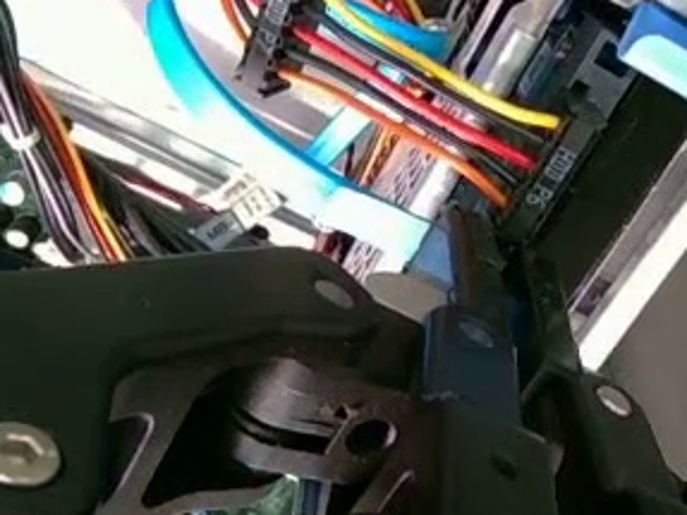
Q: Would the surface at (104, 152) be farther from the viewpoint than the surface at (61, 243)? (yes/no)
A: Yes
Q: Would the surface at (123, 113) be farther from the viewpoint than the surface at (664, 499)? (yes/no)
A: Yes
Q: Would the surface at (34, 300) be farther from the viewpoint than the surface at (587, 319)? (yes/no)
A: No
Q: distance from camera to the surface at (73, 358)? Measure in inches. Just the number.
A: 3.3
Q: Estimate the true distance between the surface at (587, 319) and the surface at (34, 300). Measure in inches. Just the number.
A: 4.2
